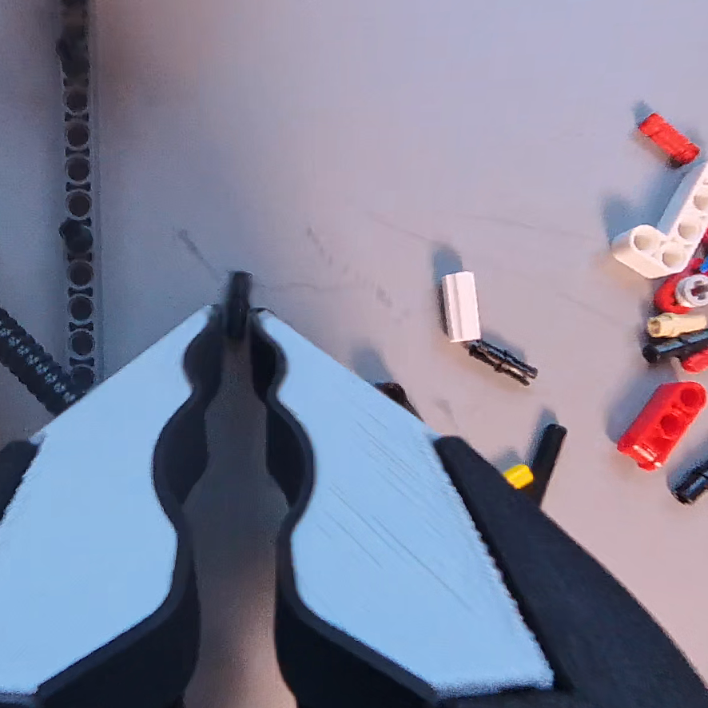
Check whether the spot at (x=575, y=640) lies at a greater depth than the small black pin seen at (x=236, y=291). Answer in JSON.
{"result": false}

Is the spot at (x=435, y=521) in front of the spot at (x=42, y=268), as seen from the camera? Answer in JSON.
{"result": true}

In this photo, does the spot at (x=179, y=59) lie less than 3 in from the point the shot was taken from? Answer in JSON.
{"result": false}

